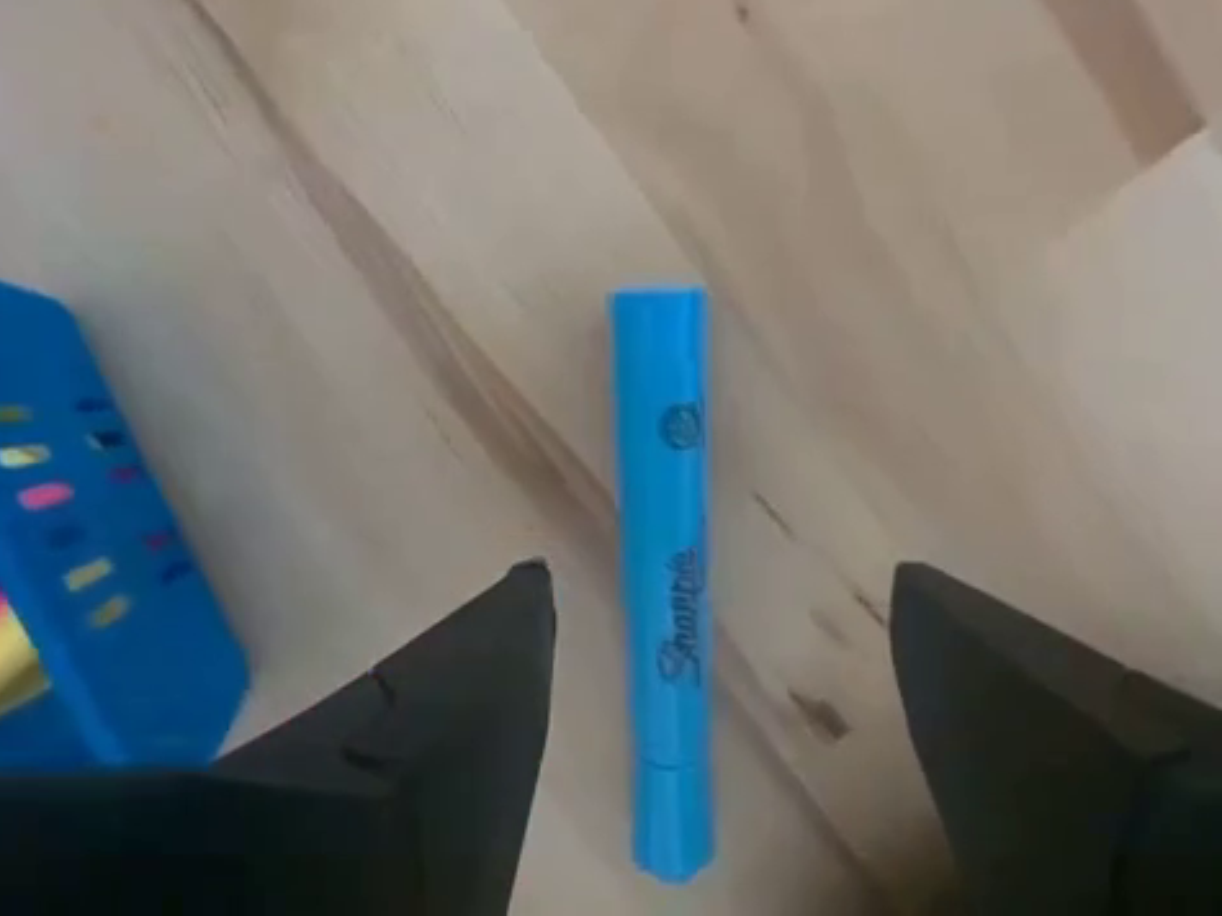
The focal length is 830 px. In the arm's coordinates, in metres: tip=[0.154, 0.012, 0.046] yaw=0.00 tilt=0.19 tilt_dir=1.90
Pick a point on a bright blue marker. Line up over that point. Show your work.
Bright blue marker: pixel (662, 582)
Where the gripper would land: (719, 497)
Gap right in the picture ≈ -0.011 m
Gap up in the picture ≈ -0.012 m
Picture right, in the arm's axes = (cos(yaw), sin(yaw)) = (cos(0.00), sin(0.00)) = (1.000, 0.000)
Picture up, in the arm's axes = (-sin(yaw), cos(yaw)) = (0.000, 1.000)
Move = gap right × picture right + gap up × picture up = -0.011 × (1.000, 0.000) + (-0.012) × (0.000, 1.000) = (-0.011, -0.012) m
Goal = tip + move = (0.154, 0.012) + (-0.011, -0.012) = (0.143, 0.000) m
Length of the move = √((-0.011)² + (-0.012)²) = 0.016 m
Lined up before moving (within 0.02 m)? 0.016 < 0.02, so yes
